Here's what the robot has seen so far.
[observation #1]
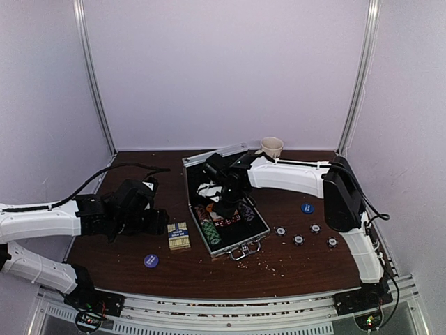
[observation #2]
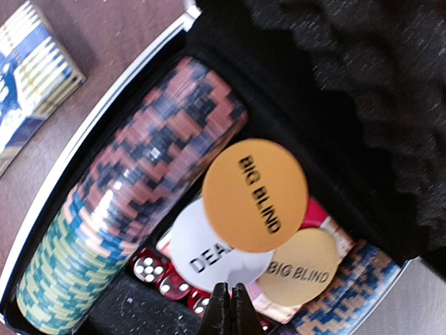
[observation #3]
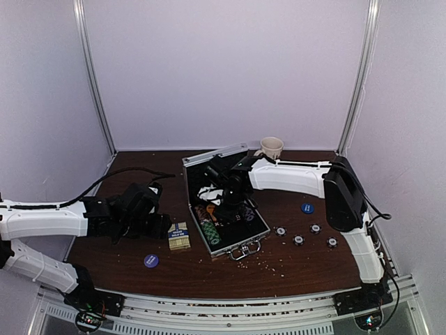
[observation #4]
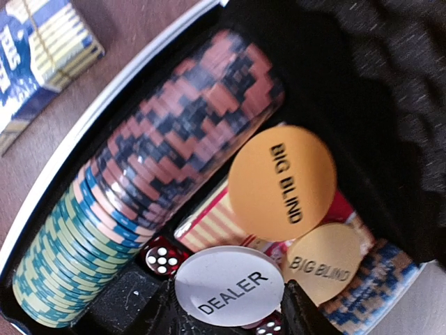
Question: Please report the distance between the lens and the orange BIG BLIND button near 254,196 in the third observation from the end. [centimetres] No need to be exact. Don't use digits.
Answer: ten centimetres

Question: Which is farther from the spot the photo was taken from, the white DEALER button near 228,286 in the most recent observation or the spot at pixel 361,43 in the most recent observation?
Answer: the white DEALER button near 228,286 in the most recent observation

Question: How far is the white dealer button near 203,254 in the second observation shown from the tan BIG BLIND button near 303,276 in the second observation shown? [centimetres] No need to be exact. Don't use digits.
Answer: six centimetres

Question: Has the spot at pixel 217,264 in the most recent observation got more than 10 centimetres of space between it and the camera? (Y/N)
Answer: N

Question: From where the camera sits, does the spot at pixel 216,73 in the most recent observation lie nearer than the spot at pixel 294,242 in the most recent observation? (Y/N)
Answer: Y

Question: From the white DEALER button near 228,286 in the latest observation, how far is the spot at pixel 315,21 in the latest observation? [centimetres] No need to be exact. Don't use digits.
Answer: eleven centimetres

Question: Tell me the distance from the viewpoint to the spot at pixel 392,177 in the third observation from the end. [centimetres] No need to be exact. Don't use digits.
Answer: ten centimetres

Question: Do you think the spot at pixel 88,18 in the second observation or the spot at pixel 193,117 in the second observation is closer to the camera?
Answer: the spot at pixel 193,117 in the second observation

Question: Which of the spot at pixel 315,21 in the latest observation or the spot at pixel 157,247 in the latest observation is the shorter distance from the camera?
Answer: the spot at pixel 315,21 in the latest observation

